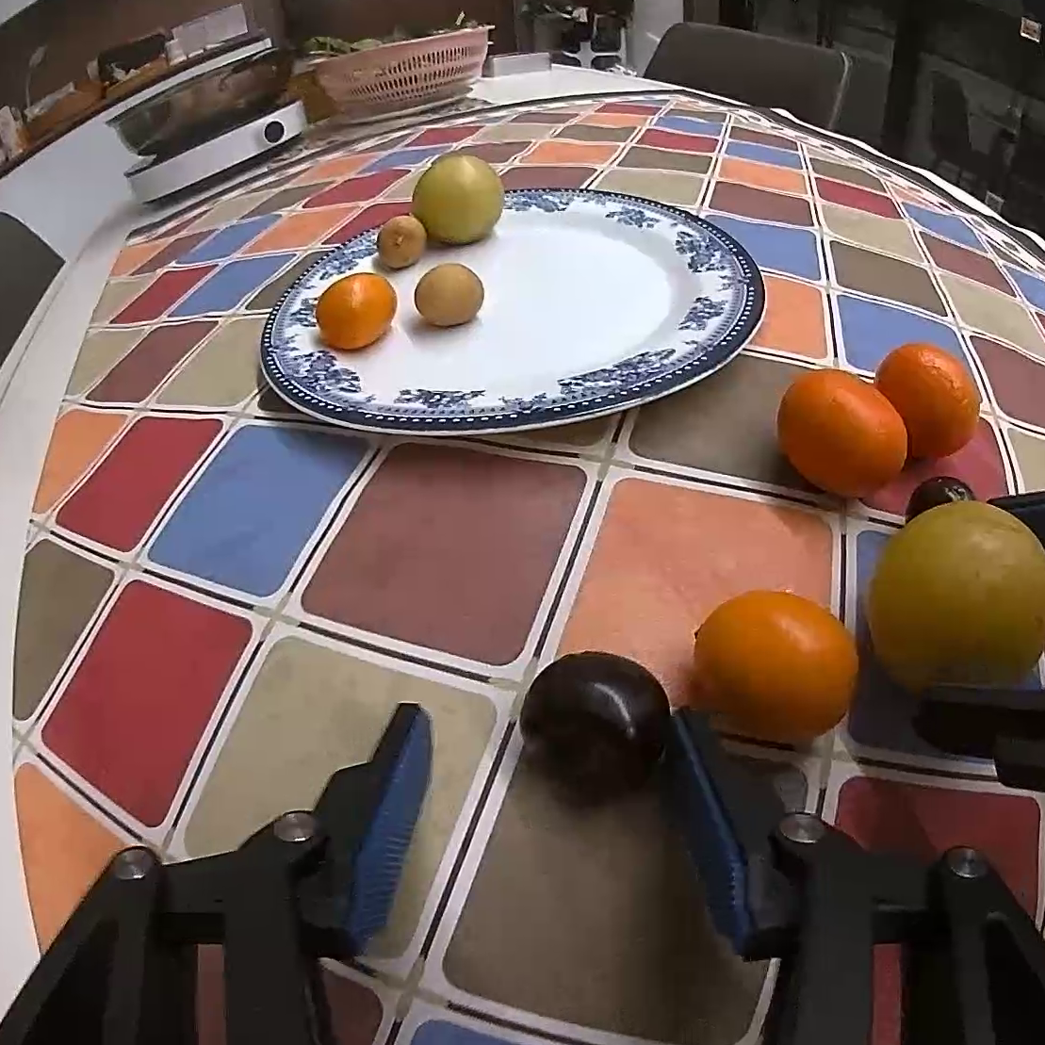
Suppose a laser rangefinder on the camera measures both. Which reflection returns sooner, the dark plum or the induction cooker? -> The dark plum.
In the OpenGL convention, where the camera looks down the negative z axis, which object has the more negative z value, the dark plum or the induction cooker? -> The induction cooker.
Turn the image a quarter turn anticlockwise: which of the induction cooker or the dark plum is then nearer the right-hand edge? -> The dark plum.
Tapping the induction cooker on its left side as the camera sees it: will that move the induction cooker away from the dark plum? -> No.
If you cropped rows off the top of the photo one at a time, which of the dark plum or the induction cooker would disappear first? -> The induction cooker.
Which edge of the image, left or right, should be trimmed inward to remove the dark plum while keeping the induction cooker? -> Right.
